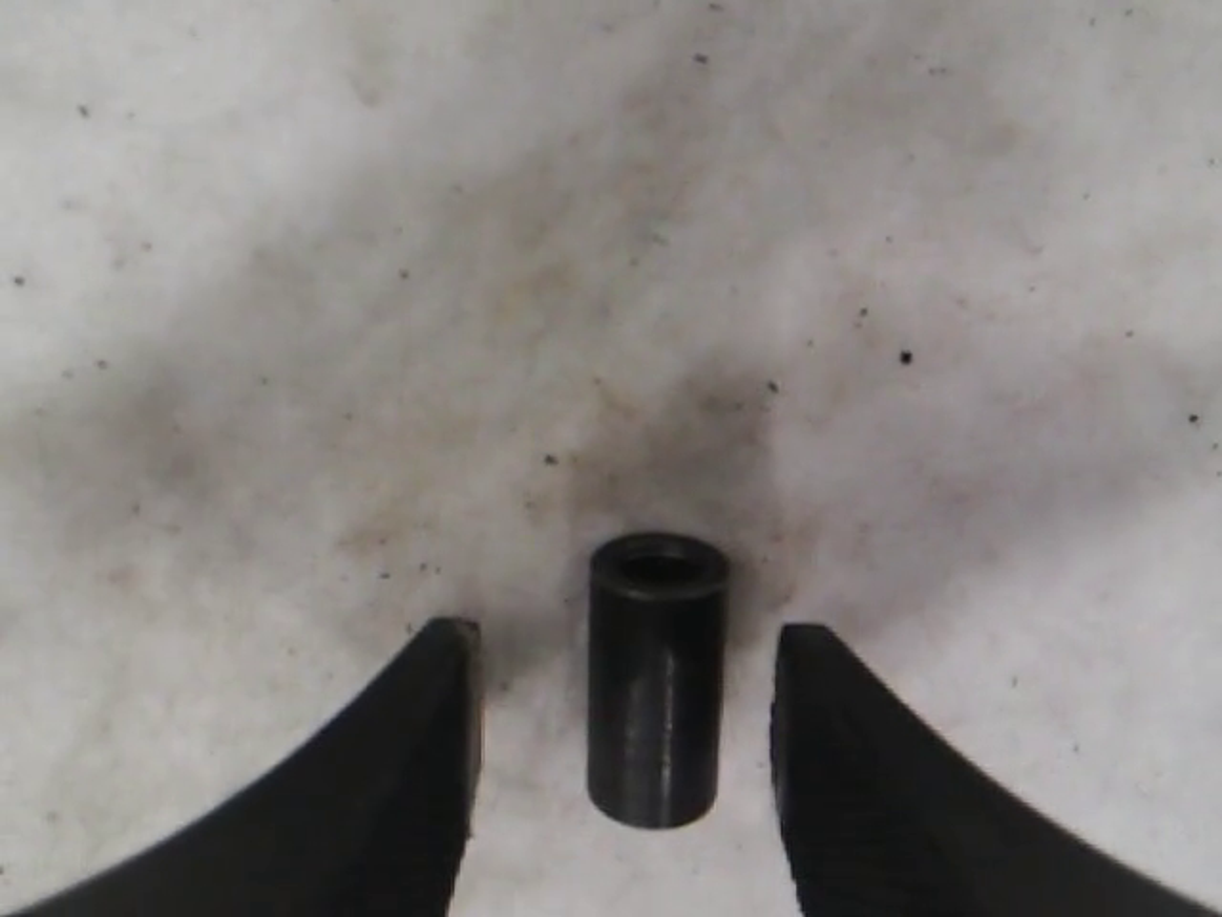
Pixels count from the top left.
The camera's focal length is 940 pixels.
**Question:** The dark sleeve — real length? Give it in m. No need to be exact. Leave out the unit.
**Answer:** 0.04

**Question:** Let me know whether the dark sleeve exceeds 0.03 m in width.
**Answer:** No.

